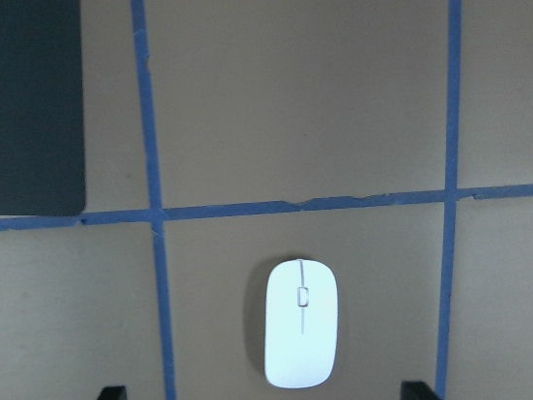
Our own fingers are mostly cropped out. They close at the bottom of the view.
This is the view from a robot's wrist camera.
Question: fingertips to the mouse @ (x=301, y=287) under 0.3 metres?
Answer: Yes

